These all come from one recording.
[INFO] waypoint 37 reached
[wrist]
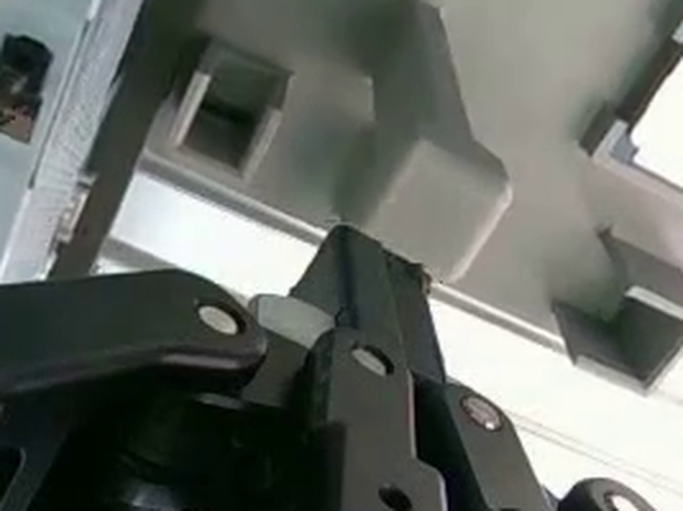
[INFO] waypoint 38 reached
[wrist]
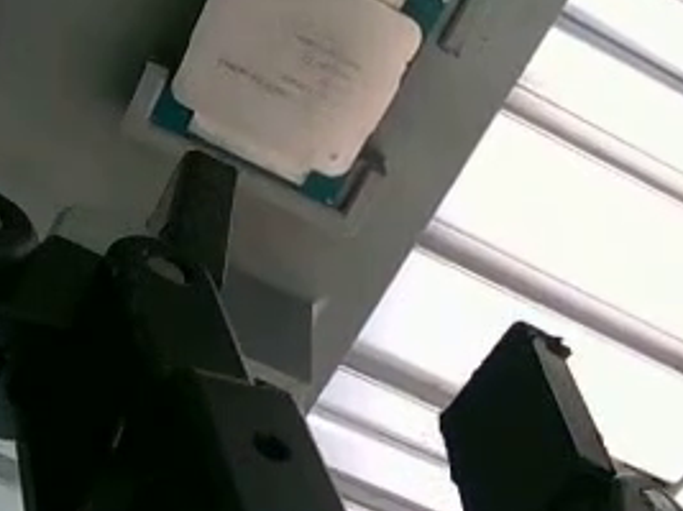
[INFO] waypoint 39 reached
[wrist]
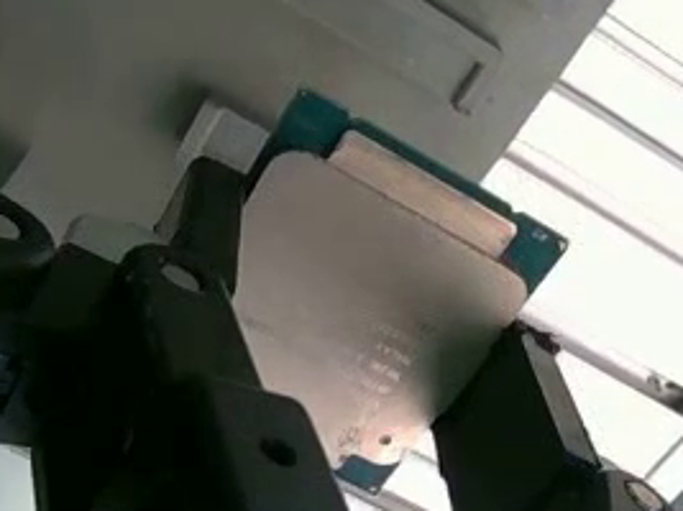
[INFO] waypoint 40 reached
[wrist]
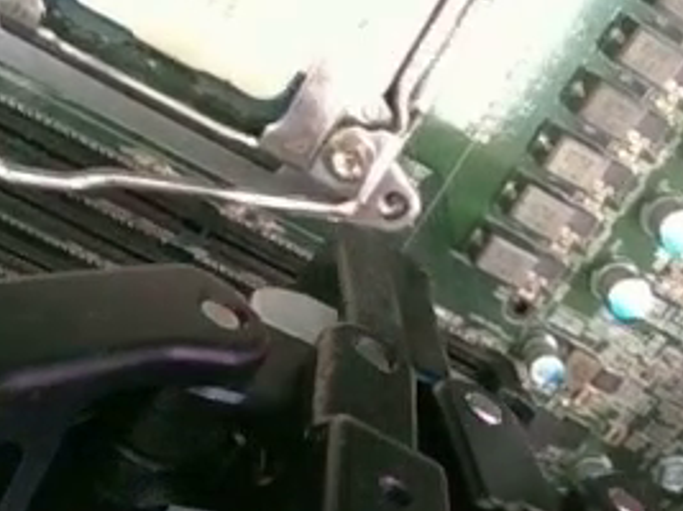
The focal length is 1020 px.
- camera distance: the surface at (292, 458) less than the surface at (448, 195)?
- Yes
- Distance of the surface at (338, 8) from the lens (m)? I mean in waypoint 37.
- 0.344 meters
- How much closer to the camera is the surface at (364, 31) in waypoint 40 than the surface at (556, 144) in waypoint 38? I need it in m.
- 0.079 meters
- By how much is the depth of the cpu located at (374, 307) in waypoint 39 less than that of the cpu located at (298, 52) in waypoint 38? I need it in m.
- 0.070 meters
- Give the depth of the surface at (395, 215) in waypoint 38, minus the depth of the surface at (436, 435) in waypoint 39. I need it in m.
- 0.093 meters
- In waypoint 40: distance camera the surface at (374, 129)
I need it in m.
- 0.176 meters
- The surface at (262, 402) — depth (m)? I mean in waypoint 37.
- 0.109 meters
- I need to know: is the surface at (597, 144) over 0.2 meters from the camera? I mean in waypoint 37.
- Yes
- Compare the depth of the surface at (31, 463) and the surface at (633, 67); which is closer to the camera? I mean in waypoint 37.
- The surface at (31, 463)
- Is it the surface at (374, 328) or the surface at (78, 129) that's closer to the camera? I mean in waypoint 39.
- The surface at (374, 328)
